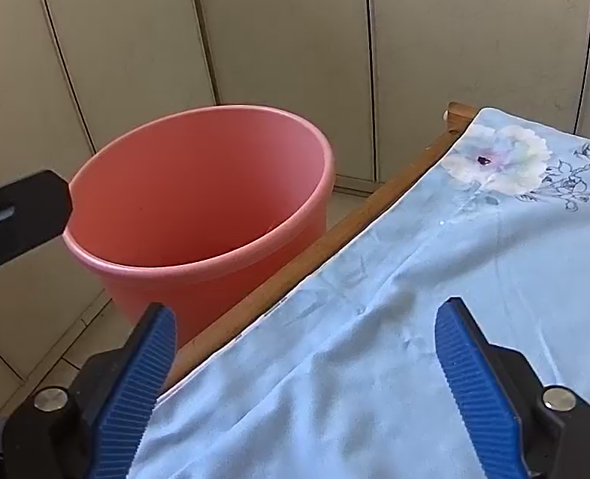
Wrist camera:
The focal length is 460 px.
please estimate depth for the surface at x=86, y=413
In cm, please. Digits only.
7.8
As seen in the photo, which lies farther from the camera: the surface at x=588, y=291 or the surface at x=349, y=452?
surface at x=588, y=291
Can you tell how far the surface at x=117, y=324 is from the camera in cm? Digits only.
85.5
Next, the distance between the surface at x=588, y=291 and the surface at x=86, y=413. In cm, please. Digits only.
26.2
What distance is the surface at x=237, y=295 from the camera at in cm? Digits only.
29.8
